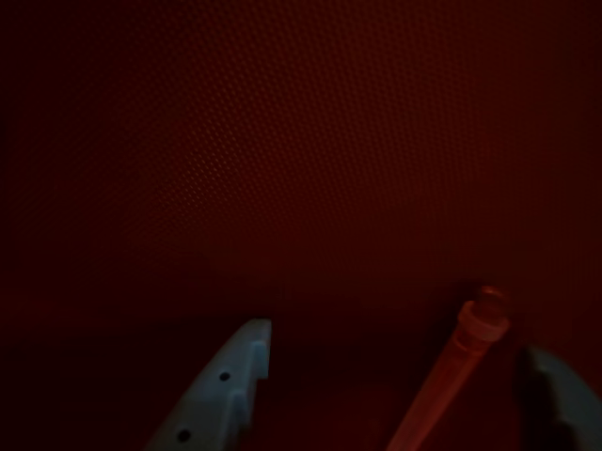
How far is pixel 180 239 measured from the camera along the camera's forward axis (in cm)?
11.8

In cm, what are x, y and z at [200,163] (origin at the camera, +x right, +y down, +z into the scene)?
(-2.9, -1.3, 10.7)

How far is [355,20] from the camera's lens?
9.3 cm

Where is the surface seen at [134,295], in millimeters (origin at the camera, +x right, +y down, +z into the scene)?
(-53, 19, 124)

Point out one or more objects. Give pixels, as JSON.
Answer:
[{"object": "thin translucent tube", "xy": [451, 371]}]

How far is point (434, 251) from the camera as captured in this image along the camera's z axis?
4.93 inches

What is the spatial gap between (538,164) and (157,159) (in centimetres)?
8.7

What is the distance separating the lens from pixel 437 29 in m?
0.09

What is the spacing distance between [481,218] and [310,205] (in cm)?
4.1

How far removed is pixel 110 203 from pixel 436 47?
0.08m

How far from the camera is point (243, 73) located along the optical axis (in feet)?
0.32

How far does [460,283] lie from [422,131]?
0.04 meters

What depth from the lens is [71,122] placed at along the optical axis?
96 mm

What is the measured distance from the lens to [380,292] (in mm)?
130

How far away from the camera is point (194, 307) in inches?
5.07
